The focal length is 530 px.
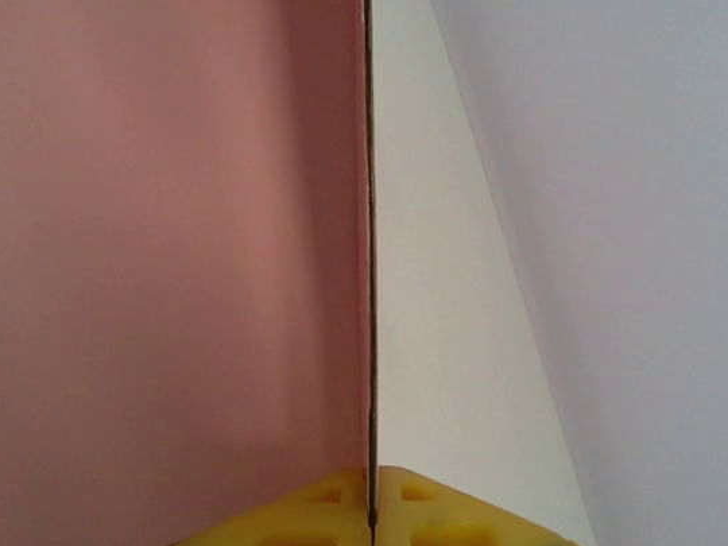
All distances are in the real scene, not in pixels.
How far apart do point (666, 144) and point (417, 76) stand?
0.24 meters

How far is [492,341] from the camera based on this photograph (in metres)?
0.44

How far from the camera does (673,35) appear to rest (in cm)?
46.3

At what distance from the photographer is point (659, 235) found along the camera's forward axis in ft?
1.66

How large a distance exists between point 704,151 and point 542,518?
355mm

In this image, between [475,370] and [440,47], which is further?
[440,47]

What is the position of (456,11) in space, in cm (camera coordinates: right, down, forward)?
(9.7, -27.5, 55.9)

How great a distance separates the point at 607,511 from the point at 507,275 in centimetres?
32.3

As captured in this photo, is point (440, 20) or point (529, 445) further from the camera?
point (440, 20)

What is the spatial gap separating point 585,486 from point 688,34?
48.0 cm

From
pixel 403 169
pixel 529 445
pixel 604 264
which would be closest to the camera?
pixel 403 169

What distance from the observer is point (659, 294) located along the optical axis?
51.8cm

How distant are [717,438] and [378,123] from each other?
46.5cm

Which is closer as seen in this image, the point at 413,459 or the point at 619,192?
the point at 413,459

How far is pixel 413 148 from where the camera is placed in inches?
15.69

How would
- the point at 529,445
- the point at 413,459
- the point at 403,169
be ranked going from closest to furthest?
the point at 413,459
the point at 403,169
the point at 529,445

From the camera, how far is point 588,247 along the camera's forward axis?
545mm

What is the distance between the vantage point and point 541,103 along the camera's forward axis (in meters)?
0.54

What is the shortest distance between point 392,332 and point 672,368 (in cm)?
36.9

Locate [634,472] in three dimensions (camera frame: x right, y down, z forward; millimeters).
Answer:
(300, 221, 572)

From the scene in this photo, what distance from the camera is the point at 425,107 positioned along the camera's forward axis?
1.436 feet

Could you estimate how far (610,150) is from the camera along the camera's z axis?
1.681 feet

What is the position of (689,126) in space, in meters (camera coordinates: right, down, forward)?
(0.292, -0.132, 0.472)
